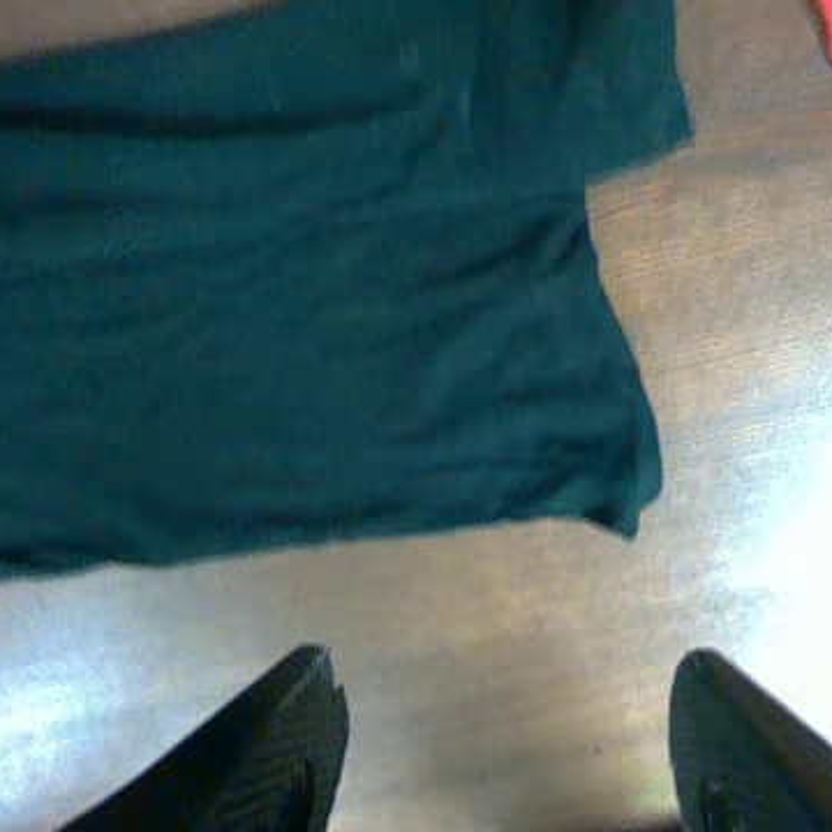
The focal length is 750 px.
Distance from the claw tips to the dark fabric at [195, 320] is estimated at 306 mm.
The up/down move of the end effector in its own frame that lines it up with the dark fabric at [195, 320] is 35 mm down.
